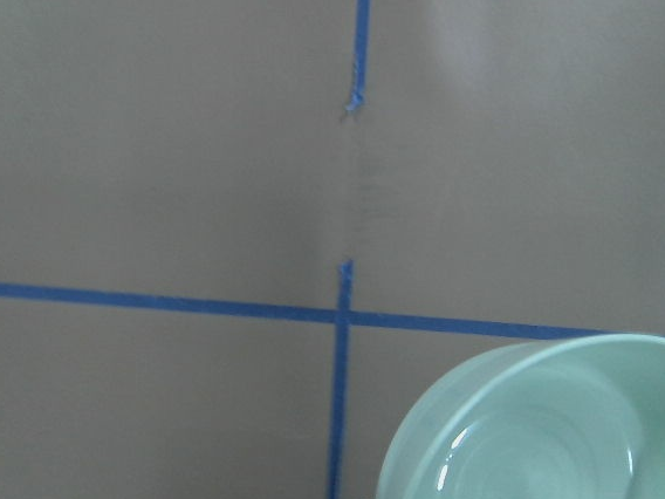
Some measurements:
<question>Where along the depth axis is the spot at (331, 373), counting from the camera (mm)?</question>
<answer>373</answer>
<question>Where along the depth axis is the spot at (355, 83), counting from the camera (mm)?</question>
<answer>409</answer>
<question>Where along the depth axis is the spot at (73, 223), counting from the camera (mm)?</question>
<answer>385</answer>
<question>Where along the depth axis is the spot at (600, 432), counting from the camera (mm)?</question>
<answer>204</answer>
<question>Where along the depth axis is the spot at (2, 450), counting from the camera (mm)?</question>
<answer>357</answer>
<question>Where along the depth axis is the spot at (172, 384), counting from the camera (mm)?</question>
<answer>369</answer>
